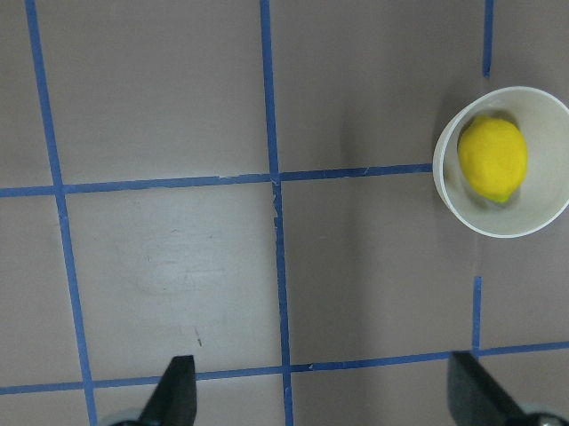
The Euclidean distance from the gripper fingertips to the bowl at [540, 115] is 16 inches.
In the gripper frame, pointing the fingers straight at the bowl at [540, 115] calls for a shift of 10 inches to the right and 5 inches up.
